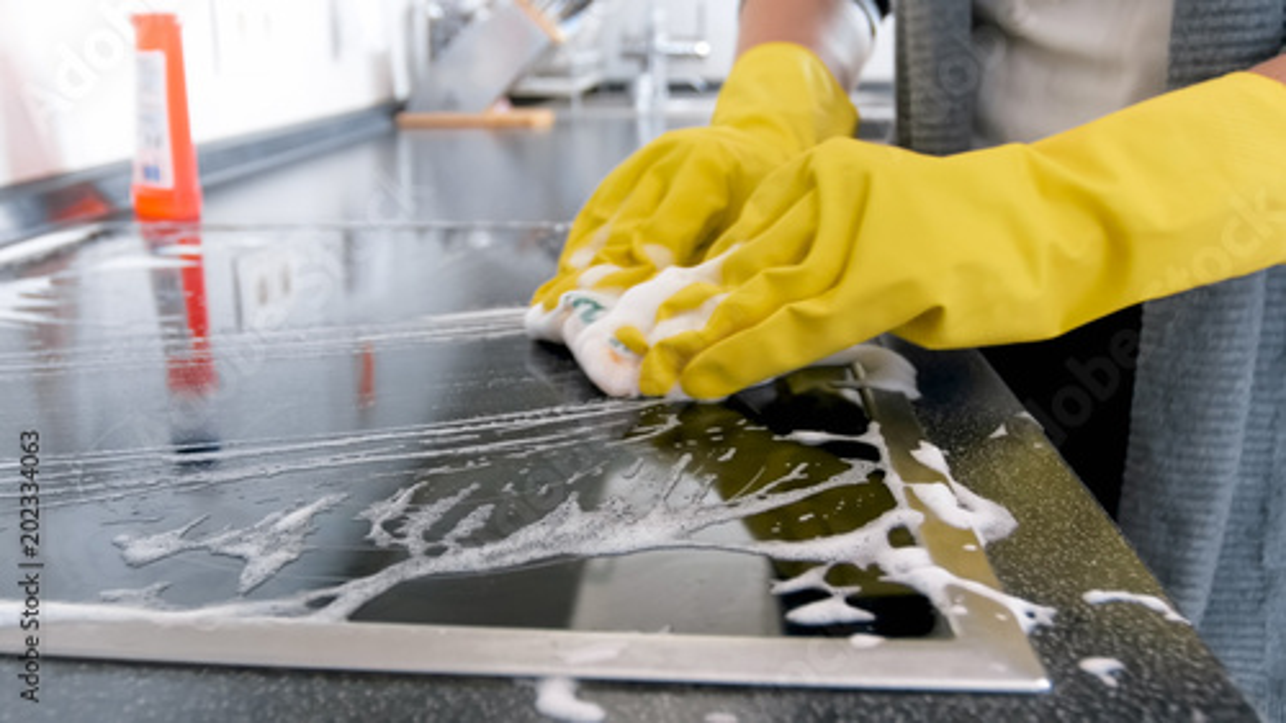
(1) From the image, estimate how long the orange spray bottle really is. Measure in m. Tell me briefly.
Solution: around 0.23 meters
